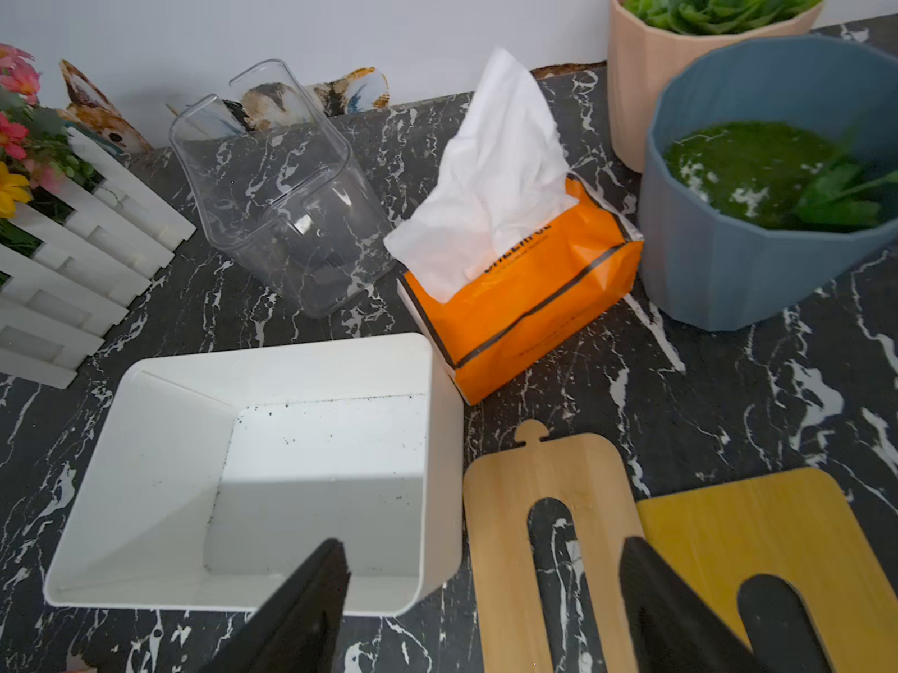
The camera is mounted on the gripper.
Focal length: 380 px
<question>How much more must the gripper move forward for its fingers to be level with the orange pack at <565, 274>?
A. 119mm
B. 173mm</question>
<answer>B</answer>
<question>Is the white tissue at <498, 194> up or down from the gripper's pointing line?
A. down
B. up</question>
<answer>B</answer>
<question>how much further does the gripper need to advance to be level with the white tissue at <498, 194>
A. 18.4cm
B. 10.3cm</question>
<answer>A</answer>
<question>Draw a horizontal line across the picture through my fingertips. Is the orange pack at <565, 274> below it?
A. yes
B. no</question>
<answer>B</answer>
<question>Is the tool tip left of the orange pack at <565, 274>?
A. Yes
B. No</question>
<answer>A</answer>
